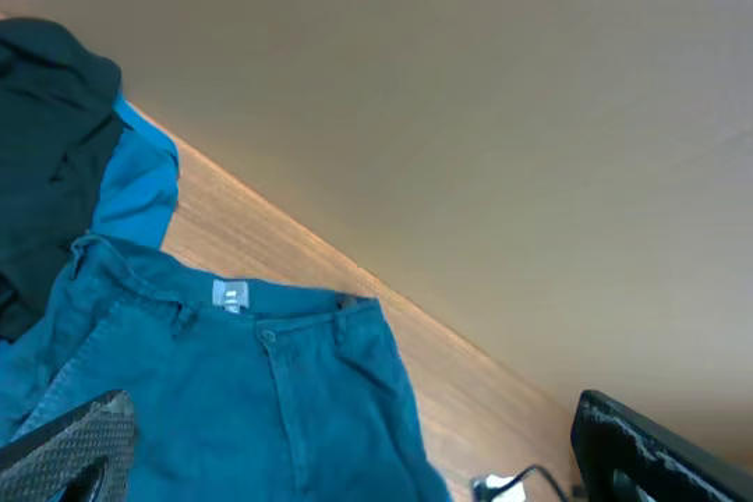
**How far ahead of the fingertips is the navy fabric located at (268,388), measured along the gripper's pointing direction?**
10.9 inches along the approach axis.

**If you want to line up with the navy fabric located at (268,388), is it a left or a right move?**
left

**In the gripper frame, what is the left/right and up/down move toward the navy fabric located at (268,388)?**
It's 3.5 inches to the left and 9.9 inches down in the gripper's frame.

